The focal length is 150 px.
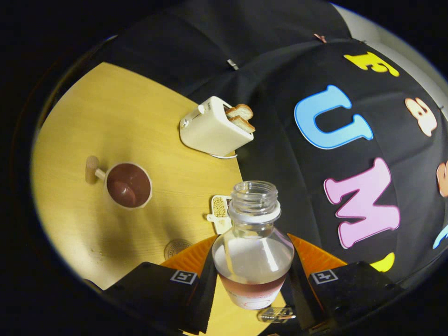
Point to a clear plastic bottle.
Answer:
(253, 210)

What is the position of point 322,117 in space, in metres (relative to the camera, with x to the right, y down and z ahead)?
(0.405, -0.259, 0.520)

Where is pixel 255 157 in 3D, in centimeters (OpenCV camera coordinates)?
(14.3, -5.5, 67.8)

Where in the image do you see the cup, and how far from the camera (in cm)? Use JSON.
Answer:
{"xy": [129, 185], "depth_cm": 24.9}

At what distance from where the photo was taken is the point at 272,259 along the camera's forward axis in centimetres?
8.2

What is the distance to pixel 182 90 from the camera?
0.94 meters

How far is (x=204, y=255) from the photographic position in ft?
0.33

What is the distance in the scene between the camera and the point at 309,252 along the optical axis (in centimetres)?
8.5

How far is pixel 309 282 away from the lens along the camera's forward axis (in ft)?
0.17

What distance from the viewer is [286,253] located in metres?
0.09

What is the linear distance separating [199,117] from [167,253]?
398 mm

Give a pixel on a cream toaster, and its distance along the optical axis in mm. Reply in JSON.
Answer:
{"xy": [214, 126], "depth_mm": 415}

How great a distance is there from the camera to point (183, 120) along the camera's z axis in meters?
0.47

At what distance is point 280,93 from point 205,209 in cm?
69.8

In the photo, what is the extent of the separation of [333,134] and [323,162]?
147 millimetres

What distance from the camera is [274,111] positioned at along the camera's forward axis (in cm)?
66.3

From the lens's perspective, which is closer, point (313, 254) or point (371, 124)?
point (313, 254)

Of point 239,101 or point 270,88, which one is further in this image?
point 239,101

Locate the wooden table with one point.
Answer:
[108, 116]

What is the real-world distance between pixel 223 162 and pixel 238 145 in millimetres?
136

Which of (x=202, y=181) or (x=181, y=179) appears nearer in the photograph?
(x=181, y=179)

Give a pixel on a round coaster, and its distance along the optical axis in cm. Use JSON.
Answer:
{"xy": [177, 247], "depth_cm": 27.5}
